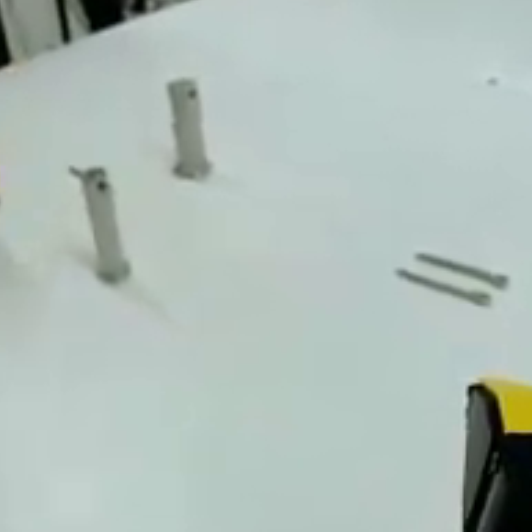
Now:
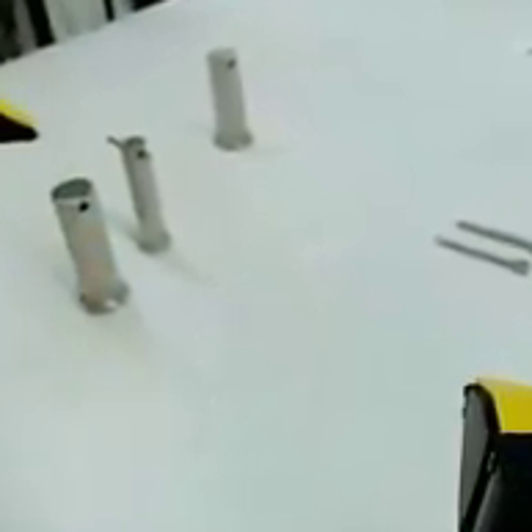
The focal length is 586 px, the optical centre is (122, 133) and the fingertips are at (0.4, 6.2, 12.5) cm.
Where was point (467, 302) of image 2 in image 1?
[428, 333]
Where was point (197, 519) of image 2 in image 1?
out of view
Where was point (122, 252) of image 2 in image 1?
[82, 280]
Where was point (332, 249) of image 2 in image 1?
[293, 281]
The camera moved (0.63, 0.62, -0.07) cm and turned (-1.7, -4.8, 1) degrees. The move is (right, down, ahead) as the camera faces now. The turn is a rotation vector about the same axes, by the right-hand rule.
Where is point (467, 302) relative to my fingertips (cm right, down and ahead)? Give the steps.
Same point in image 1: (428, 333)
Lens distortion: too large to triangulate
Depth: about 22.0 cm
Right of the camera: about 15.3 cm
Down from the camera: about 7.5 cm
From the fingertips = (right, down, depth) - fingertips = (15.3, 7.5, 22.0) - (0.4, 6.2, 12.5) = (14.9, 1.3, 9.5) cm
Would closing now pinch that exact spot? no
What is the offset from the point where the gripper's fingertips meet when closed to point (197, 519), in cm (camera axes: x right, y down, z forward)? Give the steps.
Same point in image 1: out of view, so can't triangulate
Depth: about 16.6 cm
Right of the camera: about 2.5 cm
Down from the camera: about 13.0 cm
From the fingertips = (right, down, depth) - fingertips = (2.5, 13.0, 16.6) - (0.4, 6.2, 12.5) = (2.1, 6.8, 4.1) cm
Would closing now pinch that exact spot? no
